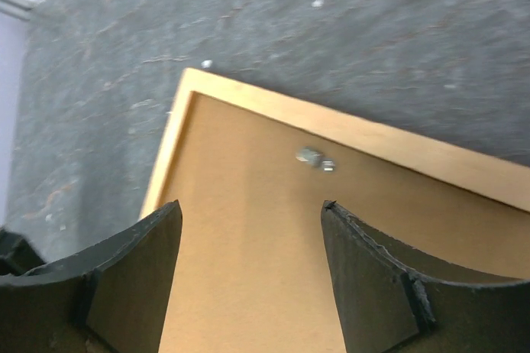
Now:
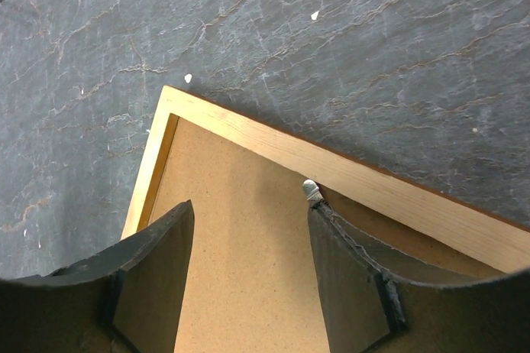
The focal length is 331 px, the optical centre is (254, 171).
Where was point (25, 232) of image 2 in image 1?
[48, 217]
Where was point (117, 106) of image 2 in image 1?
[140, 93]
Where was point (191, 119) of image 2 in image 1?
[210, 93]
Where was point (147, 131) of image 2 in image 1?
[169, 112]
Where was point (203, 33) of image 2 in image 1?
[220, 24]
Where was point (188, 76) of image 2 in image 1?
[206, 62]
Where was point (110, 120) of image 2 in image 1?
[133, 106]
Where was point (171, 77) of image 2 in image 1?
[191, 63]
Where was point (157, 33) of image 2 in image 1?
[179, 26]
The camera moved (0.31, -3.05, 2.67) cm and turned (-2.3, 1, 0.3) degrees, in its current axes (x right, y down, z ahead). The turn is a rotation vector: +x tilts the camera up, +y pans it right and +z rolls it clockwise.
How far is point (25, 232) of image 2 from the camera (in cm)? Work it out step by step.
Match in image 1: (48, 217)
Lens distortion: small
With the camera's turn undone = (48, 217) rotated by (2.3, -1, -0.3) degrees = (41, 205)
Shift in y = 205 - 232 = -27 px
Pixels from centre = 205 - 171 = 34 px
Depth = (focal length × move down - pixels from centre × move ahead) / shift = (331 × (-3.05) - 34 × 2.67) / (-27) = (-1009.55 - 90.78) / (-27) = -1100.33 / (-27) = 40.8 cm
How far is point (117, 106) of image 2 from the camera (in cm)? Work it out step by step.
Match in image 1: (140, 93)
Lens distortion: small
With the camera's turn undone = (140, 93) rotated by (2.3, -1, -0.3) degrees = (132, 79)
Shift in y = 79 - 106 = -27 px
Pixels from centre = 79 - 171 = -92 px
Depth = (focal length × move down - pixels from centre × move ahead) / shift = (331 × (-3.05) - (-92) × 2.67) / (-27) = (-1009.55 - (-245.64)) / (-27) = -763.91 / (-27) = 28.3 cm
